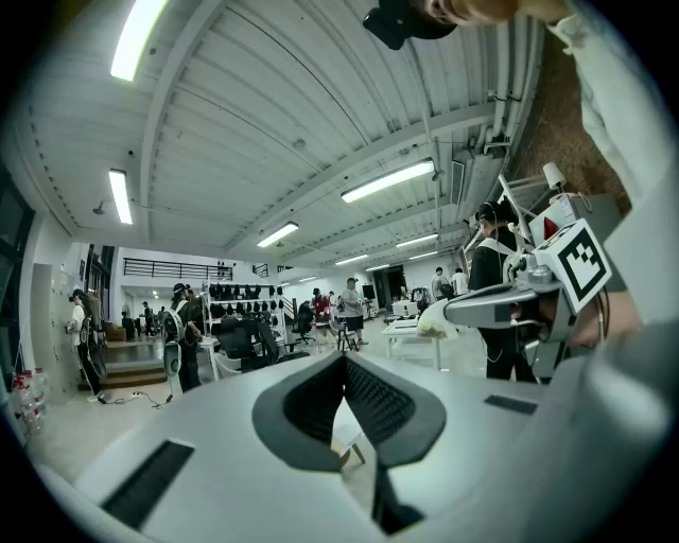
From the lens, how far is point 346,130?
1.338 m

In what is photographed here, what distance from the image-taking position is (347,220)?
3.326 metres

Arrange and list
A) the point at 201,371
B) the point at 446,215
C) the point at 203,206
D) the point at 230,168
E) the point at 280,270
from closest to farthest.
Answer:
the point at 230,168
the point at 203,206
the point at 201,371
the point at 446,215
the point at 280,270

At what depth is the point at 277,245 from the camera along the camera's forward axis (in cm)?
332.2

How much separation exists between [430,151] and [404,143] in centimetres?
59.6

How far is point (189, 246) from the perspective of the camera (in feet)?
9.774

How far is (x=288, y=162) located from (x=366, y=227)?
7.383 ft

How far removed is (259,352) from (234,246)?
2.427 m

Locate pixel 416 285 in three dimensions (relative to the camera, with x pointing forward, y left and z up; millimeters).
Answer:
(4764, -2536, -444)

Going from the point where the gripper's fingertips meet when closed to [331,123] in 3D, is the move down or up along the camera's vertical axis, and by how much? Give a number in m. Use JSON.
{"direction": "up", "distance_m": 1.517}

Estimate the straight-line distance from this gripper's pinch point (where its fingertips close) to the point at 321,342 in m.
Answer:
4.512

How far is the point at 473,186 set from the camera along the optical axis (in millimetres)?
2264

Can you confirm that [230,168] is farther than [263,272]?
No

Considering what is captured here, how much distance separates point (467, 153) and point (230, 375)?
145.72 inches

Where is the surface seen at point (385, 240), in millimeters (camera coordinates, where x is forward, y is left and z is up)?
(4599, -1458, 949)

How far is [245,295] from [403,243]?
168.96 inches

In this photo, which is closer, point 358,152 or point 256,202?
point 358,152

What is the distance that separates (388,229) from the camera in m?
4.019

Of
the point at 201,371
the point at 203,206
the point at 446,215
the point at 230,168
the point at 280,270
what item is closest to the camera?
the point at 230,168

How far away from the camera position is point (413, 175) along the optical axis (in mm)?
1565

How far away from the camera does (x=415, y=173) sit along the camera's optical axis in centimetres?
152.9

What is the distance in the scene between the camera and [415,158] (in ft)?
5.690

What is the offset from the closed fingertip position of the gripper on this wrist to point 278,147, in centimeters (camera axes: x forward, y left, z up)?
(131.1, 63.9, 140.3)

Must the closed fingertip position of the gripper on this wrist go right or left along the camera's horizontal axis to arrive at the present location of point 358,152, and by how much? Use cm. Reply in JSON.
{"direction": "right", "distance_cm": 23.9}

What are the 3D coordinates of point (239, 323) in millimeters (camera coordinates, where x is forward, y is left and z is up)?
(2373, 1637, -877)

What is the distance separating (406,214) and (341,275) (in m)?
2.672

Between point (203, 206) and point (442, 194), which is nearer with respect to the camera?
point (203, 206)
